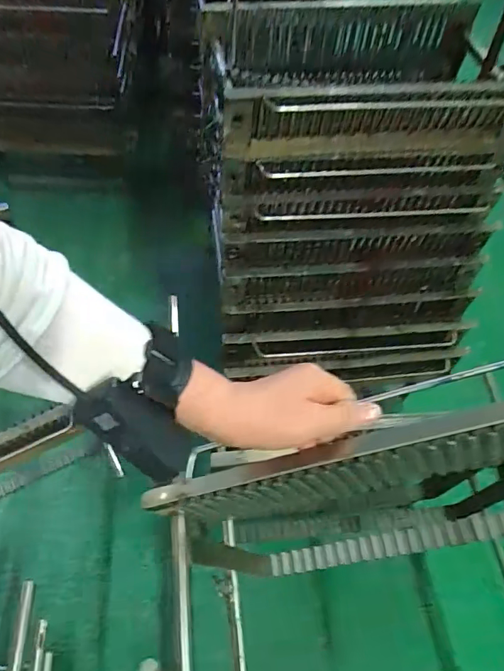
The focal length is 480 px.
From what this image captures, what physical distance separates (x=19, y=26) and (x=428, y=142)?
3.078 ft

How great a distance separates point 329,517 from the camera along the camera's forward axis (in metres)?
0.720

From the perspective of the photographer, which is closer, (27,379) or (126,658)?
(27,379)

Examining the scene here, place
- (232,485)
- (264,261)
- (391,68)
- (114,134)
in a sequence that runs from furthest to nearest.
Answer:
(114,134)
(391,68)
(264,261)
(232,485)

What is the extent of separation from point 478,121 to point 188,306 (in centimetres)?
87.5

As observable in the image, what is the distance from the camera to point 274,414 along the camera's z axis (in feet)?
1.152

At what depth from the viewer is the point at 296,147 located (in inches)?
24.19

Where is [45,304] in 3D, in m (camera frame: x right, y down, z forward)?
(-0.108, -0.016, 0.247)

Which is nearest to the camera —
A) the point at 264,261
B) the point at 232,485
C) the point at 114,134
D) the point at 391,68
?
the point at 232,485

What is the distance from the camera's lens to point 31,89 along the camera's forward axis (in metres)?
1.074

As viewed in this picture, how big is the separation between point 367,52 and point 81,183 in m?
0.823

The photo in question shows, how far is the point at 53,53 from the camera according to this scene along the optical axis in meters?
1.072

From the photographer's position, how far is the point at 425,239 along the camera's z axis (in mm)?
724

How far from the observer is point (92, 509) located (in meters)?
0.840

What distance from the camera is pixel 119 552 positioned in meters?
0.790

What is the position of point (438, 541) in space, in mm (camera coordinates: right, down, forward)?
(204, 226, 515)

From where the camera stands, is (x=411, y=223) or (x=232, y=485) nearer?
(x=232, y=485)

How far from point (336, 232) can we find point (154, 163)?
0.607 metres

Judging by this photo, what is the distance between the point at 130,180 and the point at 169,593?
3.056 feet

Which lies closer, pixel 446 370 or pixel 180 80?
pixel 446 370

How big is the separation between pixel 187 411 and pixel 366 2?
653 millimetres

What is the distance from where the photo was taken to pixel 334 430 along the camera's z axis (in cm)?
37.2

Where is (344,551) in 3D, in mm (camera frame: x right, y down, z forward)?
(105, 248, 536)
